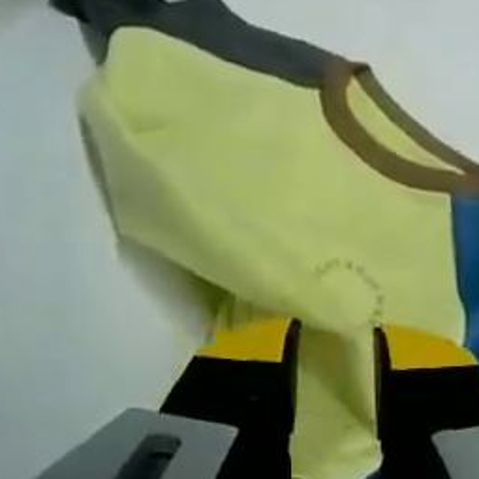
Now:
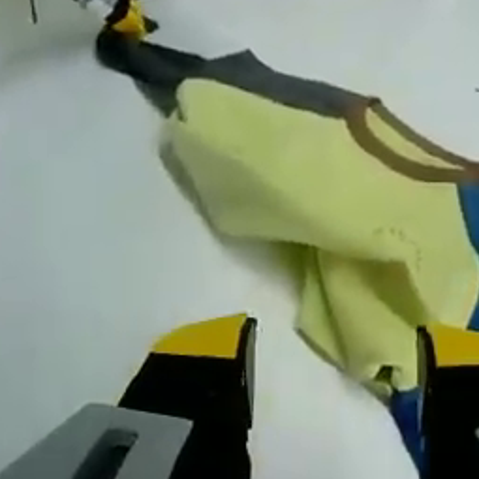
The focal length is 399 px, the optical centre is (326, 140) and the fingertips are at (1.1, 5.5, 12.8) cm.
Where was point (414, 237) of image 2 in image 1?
[377, 276]
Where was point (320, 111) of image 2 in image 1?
[288, 78]
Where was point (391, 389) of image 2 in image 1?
out of view
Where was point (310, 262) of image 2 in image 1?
[223, 316]
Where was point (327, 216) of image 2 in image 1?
[259, 242]
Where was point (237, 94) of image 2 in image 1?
[183, 50]
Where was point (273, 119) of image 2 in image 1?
[222, 86]
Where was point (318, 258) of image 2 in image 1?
[233, 311]
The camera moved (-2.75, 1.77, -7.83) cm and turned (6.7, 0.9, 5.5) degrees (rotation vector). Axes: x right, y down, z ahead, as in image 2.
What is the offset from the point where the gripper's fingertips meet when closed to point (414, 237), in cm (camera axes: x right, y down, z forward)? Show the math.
Match in image 1: (377, 276)
Lens distortion: small
With the camera's turn undone = (377, 276) rotated by (-6.7, -0.9, -5.5) degrees = (389, 324)
Disparity in y = 324 − 237 = 87 px
Pixels from centre = 324 − 140 = 184 px
Depth = (focal length × move down − pixels from centre × move ahead) / disparity = (399 × 1.77 − 184 × (-7.83)) / 87 = (706.23 − (-1440.72)) / 87 = 2146.95 / 87 = 24.7 cm
Right of the camera ≈ 5.6 cm
Down from the camera ≈ 6.3 cm
From the fingertips = (right, down, depth) − fingertips = (5.6, 6.3, 24.7) − (1.1, 5.5, 12.8) = (4.5, 0.8, 11.9) cm
Would closing now pinch that exact spot? no
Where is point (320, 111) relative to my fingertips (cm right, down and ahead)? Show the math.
Match in image 1: (288, 78)
Lens distortion: small
With the camera's turn undone = (288, 78) rotated by (-6.7, -0.9, -5.5) degrees = (279, 129)
Disparity in x = 279 − 320 = -41 px
Pixels from centre = 279 − 326 = -47 px
Depth = (focal length × move right − pixels from centre × move ahead) / disparity = (399 × (-2.75) − (-47) × (-7.83)) / (-41) = (-1097.25 − 368.01) / (-41) = -1465.26 / (-41) = 35.7 cm
Right of the camera = (x − centre x) × depth / focal length = (320 − 326) × 35.7 / 399 = -0.5 cm
Down from the camera = (y − centre y) × depth / focal length = (111 − 140) × 35.7 / 399 = -2.6 cm
From the fingertips = (right, down, depth) − fingertips = (-0.5, -2.6, 35.7) − (1.1, 5.5, 12.8) = (-1.6, -8.1, 22.9) cm
Would closing now pinch that exact spot? no
